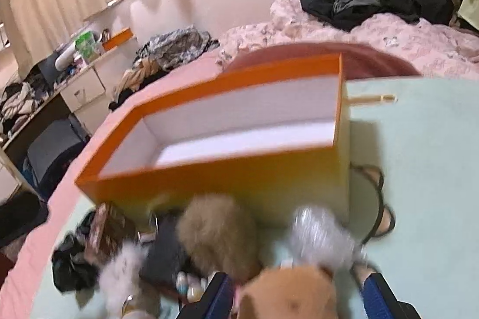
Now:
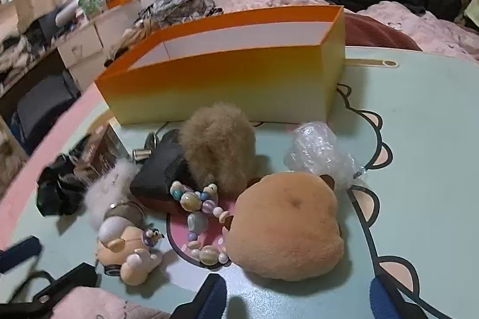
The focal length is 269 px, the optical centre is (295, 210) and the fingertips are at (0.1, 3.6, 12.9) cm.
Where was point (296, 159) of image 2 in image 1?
[294, 247]
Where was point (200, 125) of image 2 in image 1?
[195, 223]
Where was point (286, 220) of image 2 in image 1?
out of view
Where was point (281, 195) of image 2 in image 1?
[280, 296]
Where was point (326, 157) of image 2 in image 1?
[324, 246]
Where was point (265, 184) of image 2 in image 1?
[264, 283]
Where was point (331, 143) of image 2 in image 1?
[328, 231]
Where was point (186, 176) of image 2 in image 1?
[190, 266]
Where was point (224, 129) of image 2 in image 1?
[219, 228]
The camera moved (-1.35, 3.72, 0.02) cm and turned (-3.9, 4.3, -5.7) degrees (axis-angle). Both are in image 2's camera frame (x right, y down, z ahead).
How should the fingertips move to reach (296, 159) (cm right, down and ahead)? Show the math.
Match in image 1: (294, 247)
Lens distortion: small
Without the rotation = (294, 247) rotated by (3.9, -4.3, 5.7) degrees = (271, 227)
Disparity in y = 227 - 159 = 68 px
Pixels from centre = 227 - 210 = 17 px
Depth = (focal length * move down - pixels from centre * move ahead) / disparity = (269 * 3.72 - 17 * 0.02) / 68 = (1000.68 - 0.34) / 68 = 1000.34 / 68 = 14.7 cm
Right of the camera = (x - centre x) * depth / focal length = (296 - 295) * 14.7 / 269 = 0.1 cm
Down from the camera = (y - centre y) * depth / focal length = (159 - 210) * 14.7 / 269 = -2.8 cm
From the fingertips = (right, down, depth) - fingertips = (0.1, -2.8, 14.7) - (0.1, 3.6, 12.9) = (0.0, -6.4, 1.8) cm
If I closed now, would that point be between the fingertips? no
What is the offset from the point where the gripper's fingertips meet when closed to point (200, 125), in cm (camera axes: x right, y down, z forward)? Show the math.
Match in image 1: (195, 223)
Lens distortion: too large to triangulate
Depth by eye ≈ 13.6 cm
Right of the camera ≈ -5.3 cm
Down from the camera ≈ -4.7 cm
From the fingertips = (right, down, depth) - fingertips = (-5.3, -4.7, 13.6) - (0.1, 3.6, 12.9) = (-5.4, -8.3, 0.7) cm
If I closed now, would that point be between the fingertips? no
